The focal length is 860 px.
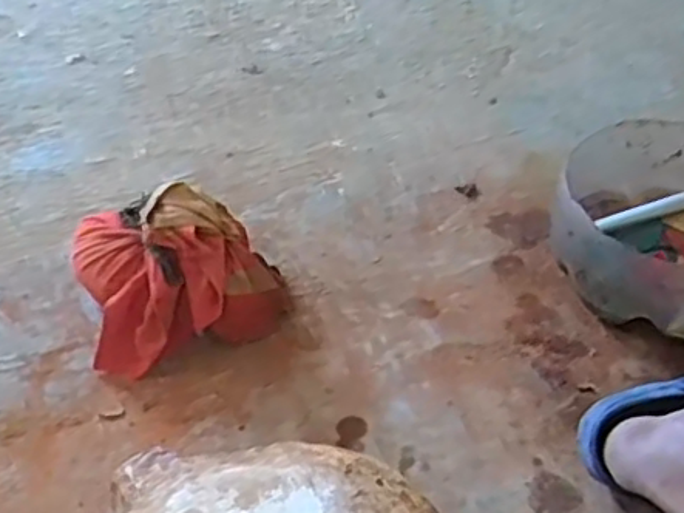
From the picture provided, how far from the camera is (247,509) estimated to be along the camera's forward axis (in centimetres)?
62.6

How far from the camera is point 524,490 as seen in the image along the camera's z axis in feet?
2.46

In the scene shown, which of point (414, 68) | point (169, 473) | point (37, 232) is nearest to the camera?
point (169, 473)

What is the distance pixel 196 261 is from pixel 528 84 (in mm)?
573

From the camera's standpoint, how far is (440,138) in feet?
3.71

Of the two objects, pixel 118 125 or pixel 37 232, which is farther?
pixel 118 125

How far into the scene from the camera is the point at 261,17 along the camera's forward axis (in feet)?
4.46

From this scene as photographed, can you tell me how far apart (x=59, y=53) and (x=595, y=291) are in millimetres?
865

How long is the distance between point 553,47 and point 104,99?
651 mm

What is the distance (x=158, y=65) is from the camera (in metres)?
1.25

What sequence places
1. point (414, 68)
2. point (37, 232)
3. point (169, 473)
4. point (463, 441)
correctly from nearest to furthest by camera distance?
1. point (169, 473)
2. point (463, 441)
3. point (37, 232)
4. point (414, 68)

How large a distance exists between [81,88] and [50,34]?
0.17 meters

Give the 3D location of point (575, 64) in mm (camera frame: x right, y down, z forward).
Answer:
(330, -272, 1203)

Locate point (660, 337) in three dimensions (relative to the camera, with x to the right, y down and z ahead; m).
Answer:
(0.316, 0.080, 0.841)

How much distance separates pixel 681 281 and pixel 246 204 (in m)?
0.50

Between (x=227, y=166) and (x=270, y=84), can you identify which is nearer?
(x=227, y=166)

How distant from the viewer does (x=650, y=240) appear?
954 mm

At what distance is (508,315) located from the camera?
89.9 cm

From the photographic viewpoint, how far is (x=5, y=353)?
88.1 centimetres

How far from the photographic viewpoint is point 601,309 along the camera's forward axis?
85.6 centimetres

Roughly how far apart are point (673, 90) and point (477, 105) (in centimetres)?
28.3

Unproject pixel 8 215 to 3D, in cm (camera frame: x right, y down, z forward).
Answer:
(-39.5, -4.8, 102.8)
